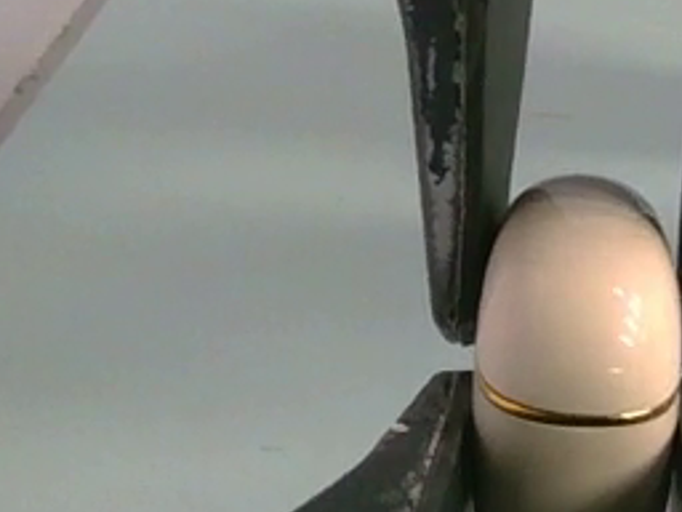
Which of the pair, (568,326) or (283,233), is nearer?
(568,326)

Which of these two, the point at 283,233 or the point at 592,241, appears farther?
the point at 283,233

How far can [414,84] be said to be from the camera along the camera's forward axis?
0.438 ft

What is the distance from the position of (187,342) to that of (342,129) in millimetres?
156

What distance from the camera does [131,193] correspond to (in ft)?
2.193

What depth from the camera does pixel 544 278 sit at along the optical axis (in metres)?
0.122

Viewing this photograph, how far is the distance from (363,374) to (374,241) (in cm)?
8.3

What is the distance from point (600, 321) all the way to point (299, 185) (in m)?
0.529

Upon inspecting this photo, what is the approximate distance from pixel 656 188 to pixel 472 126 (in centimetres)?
47.2

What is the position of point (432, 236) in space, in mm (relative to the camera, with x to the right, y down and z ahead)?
(11, -2, 141)

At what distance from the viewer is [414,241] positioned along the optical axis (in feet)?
1.959

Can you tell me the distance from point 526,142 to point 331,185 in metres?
0.108

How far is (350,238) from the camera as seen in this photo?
60.9 cm

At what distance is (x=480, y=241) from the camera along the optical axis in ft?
0.455

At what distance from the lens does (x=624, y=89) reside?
633mm

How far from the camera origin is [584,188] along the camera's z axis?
0.132 m

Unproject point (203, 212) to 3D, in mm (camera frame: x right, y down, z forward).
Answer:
(-70, -24, 647)

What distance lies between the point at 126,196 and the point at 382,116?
0.146 metres

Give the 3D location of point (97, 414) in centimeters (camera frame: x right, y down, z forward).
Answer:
(-11.0, 7.4, 57.3)

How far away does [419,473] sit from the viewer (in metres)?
0.111
